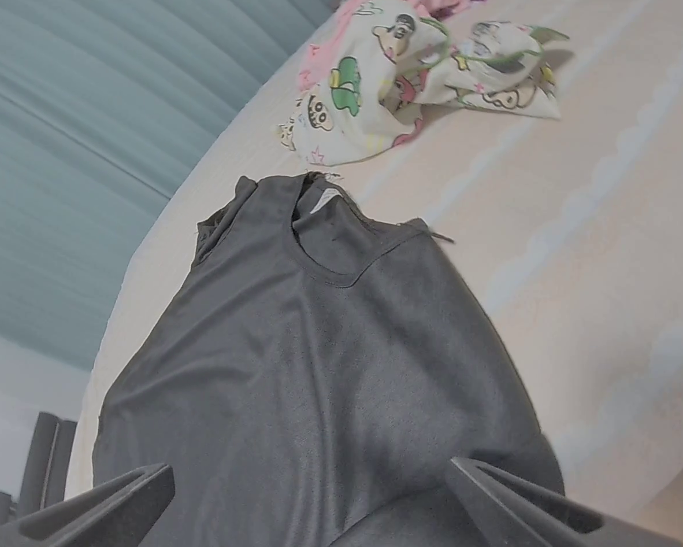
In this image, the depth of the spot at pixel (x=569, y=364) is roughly 0.106m.
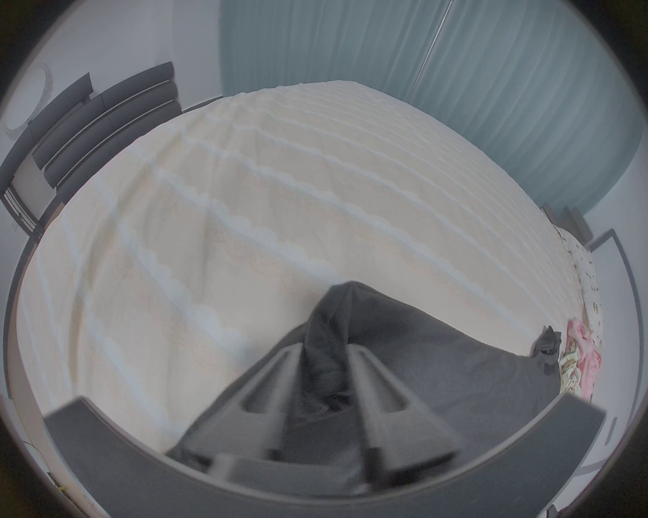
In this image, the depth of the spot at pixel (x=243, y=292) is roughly 0.119m.
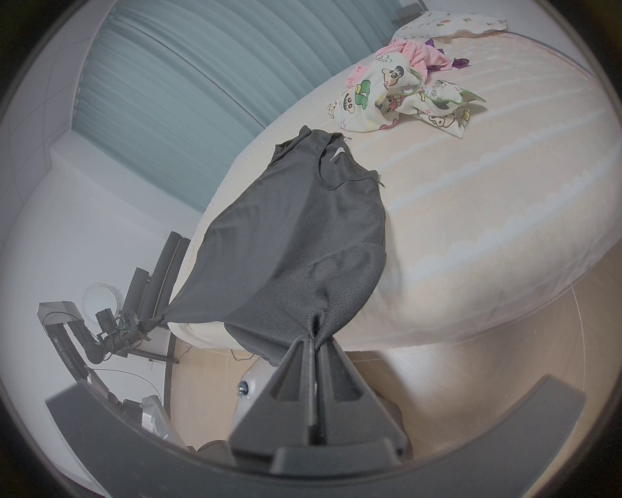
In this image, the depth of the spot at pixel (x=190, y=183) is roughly 1.849m.
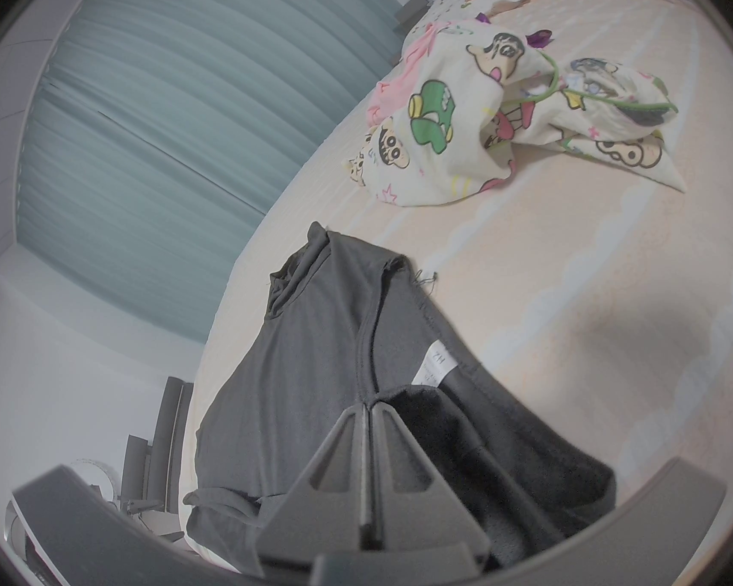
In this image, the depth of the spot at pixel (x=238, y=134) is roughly 1.065m.
